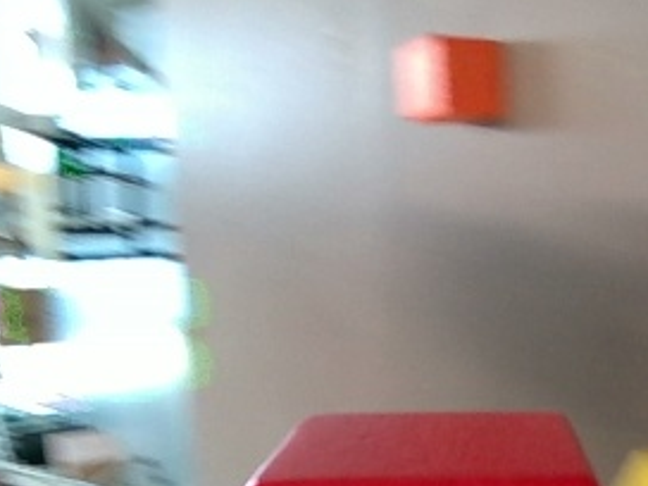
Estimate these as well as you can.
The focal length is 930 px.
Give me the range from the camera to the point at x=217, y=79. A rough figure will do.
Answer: 49 inches
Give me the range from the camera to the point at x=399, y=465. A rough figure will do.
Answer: 5 inches
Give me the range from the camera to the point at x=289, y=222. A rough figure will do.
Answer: 41 inches
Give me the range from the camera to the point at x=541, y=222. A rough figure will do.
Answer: 23 inches
